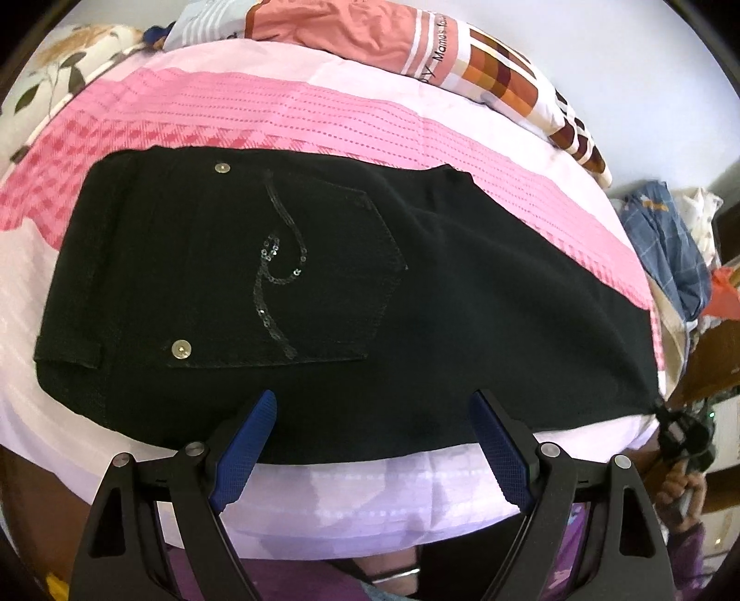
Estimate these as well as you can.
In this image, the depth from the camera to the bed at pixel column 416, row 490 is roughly 0.13 metres.
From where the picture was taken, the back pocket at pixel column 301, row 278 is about 0.15 metres away.
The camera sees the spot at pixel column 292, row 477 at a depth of 0.12 metres.
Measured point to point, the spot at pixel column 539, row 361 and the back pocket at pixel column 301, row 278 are 0.19 metres apart.
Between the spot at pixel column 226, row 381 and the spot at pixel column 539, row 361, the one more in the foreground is the spot at pixel column 226, row 381.
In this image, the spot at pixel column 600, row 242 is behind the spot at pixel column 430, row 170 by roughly 0.14 metres.
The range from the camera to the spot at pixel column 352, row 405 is 0.14 metres.
